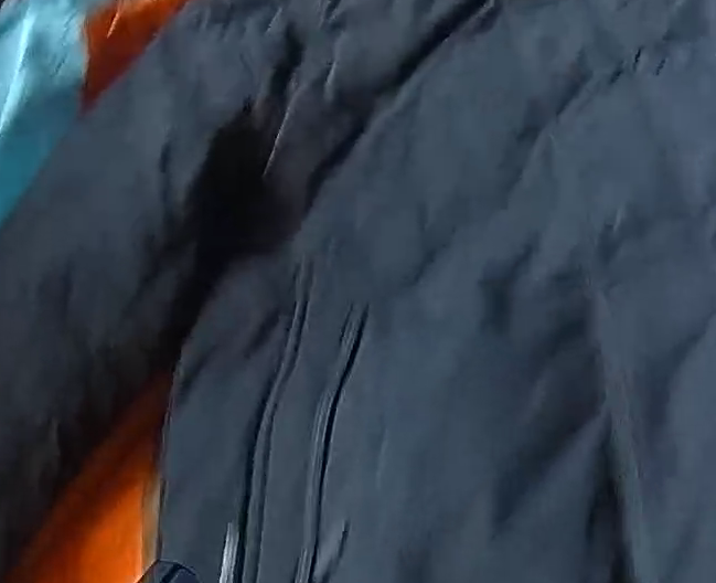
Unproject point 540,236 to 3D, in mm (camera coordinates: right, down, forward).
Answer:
(86, -27, 313)

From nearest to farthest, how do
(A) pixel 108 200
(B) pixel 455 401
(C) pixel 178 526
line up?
(B) pixel 455 401 → (C) pixel 178 526 → (A) pixel 108 200

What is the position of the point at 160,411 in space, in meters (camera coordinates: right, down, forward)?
(-0.113, 0.065, 0.369)

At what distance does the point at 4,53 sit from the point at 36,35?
3.9 centimetres

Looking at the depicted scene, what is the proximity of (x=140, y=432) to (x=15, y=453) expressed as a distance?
7.8cm

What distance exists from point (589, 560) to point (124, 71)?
51.7 centimetres

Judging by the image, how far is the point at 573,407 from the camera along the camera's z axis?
0.765 feet

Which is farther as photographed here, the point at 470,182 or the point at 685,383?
the point at 470,182

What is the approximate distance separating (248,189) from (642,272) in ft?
0.82

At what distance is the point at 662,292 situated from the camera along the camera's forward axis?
0.26 m

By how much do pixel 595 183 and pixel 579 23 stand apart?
4.69 inches

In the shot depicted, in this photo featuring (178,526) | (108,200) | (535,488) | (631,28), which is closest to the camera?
(535,488)

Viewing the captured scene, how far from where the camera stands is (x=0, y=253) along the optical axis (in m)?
0.42

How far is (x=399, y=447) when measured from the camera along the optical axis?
244 millimetres

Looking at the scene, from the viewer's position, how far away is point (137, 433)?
37.0 centimetres

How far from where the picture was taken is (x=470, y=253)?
326 mm

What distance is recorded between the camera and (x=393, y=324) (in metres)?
0.30

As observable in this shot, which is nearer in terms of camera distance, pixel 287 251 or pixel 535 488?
pixel 535 488

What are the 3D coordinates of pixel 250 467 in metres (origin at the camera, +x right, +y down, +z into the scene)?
(-0.048, 0.075, 0.287)

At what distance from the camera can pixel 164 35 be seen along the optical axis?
0.49 m

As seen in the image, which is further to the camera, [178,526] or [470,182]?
[470,182]

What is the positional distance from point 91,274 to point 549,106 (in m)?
0.28

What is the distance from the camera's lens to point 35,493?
0.35 meters
